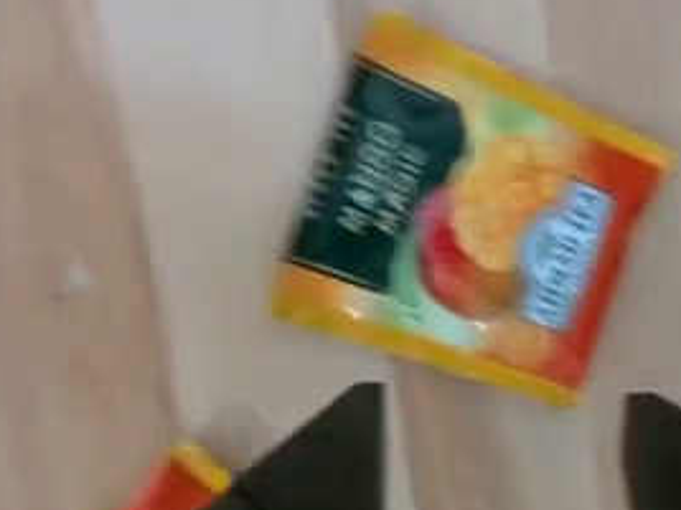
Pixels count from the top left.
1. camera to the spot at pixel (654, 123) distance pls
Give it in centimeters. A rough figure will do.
19 cm.
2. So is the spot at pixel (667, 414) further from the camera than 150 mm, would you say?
No.
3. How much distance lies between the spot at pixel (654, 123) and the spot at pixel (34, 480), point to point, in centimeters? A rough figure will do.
15 cm.
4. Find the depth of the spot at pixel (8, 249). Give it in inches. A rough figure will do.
6 in.
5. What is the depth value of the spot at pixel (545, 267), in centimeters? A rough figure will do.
18 cm.
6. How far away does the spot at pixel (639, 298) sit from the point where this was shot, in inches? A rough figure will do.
8 in.
